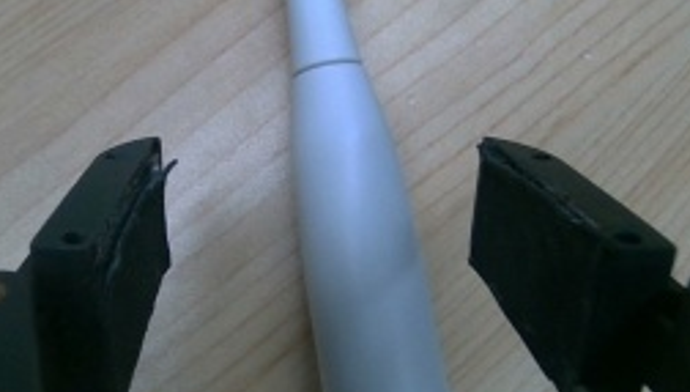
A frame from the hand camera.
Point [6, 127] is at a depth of 13 centimeters.
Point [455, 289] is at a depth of 14 centimeters.
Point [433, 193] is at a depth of 14 centimeters.
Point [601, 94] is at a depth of 15 centimeters.
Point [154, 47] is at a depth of 14 centimeters.
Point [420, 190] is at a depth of 14 centimeters.
